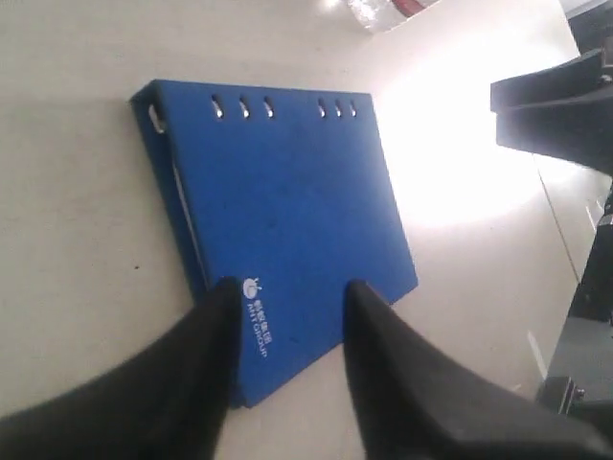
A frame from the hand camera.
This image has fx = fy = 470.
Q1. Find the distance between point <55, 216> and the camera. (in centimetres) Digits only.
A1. 18.3

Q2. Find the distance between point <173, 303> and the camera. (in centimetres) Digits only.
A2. 10.7

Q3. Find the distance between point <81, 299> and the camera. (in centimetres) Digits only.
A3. 18.1

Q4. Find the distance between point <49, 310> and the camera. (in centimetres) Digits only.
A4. 17.1

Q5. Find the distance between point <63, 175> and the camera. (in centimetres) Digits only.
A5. 19.0

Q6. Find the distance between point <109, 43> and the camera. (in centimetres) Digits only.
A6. 22.5

